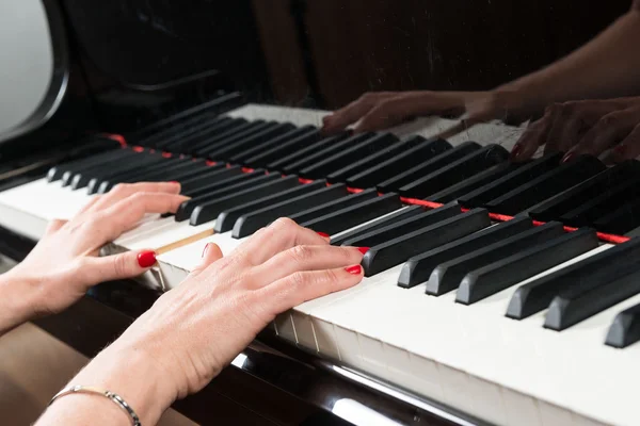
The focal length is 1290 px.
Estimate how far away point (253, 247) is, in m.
0.76
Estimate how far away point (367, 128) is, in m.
0.89
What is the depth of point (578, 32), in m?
0.71
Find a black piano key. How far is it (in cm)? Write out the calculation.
Position in the image: (524, 265)
Endpoints: (456, 295), (595, 233)
Size in pixels = sqrt((595 - 456)^2 + (295 - 233)^2) = 152 px
Actual size ≈ 8.2 cm
Depth = focal length * actual size / size in pixels = 1290 * 8.2 / 152 = 69.6 cm
